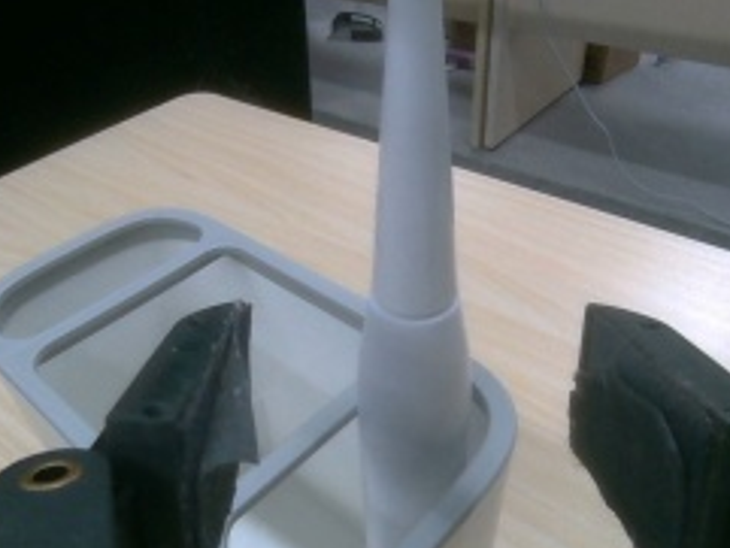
What depth does the camera see the white toothbrush located at <410, 319> at (inches)? Roughly is fine. Answer in JSON. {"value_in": 5}
What depth does the camera see the point at <13, 62> at (inches)? Roughly is fine. Answer in JSON. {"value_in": 37}
What depth does the camera see the point at <525, 498> at (inches)? Roughly is fine. Answer in JSON. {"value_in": 10}
What depth does the camera see the point at <607, 434> at (inches)? Roughly is fine. Answer in JSON. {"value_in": 4}
What depth does the camera see the point at <613, 122> at (inches)? Roughly is fine. Answer in JSON. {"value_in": 70}
